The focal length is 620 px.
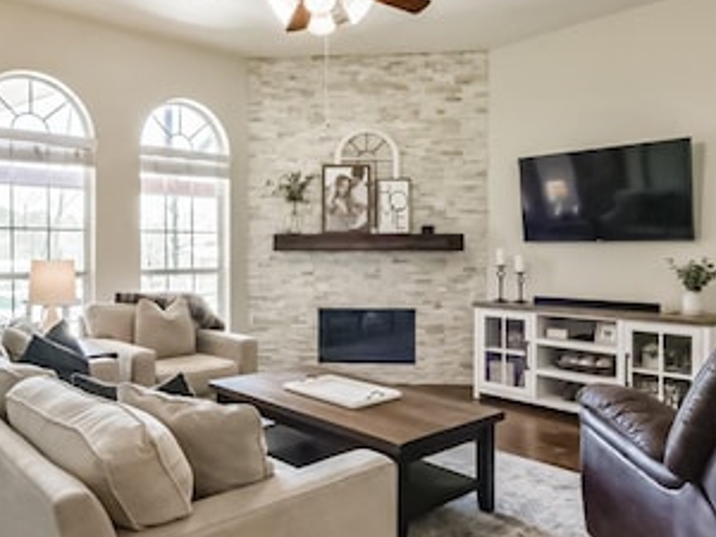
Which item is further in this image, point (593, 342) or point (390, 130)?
point (390, 130)

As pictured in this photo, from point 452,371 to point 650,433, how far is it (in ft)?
11.9

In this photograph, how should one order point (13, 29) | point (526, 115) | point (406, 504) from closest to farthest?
point (406, 504) → point (13, 29) → point (526, 115)

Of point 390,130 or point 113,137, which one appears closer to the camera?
point 113,137

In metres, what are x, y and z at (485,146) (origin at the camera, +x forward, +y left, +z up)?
(5.92, -1.15, 1.14)

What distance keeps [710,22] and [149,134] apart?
433cm

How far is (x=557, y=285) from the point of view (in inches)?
217

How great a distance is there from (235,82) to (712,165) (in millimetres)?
3909

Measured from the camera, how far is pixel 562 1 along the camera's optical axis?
478cm

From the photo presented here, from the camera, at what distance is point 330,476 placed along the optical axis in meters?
1.78

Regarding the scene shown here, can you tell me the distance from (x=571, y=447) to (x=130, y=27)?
14.8ft

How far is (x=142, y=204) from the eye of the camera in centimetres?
513

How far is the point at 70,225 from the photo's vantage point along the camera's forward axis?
4.75m

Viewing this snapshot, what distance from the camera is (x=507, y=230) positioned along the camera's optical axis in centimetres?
581

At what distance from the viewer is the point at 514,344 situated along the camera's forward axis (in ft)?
17.6

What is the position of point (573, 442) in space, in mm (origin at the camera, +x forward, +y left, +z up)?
(4302, -1377, -1125)

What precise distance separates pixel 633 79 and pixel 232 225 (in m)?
3.52

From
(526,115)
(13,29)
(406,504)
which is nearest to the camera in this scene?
(406,504)

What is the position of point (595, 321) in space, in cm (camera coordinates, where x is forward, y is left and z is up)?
(500, -177, -39)

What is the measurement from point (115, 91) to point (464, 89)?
3.14 m

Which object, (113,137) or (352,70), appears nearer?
(113,137)

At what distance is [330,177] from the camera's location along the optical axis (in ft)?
19.3

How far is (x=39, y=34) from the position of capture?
440 cm
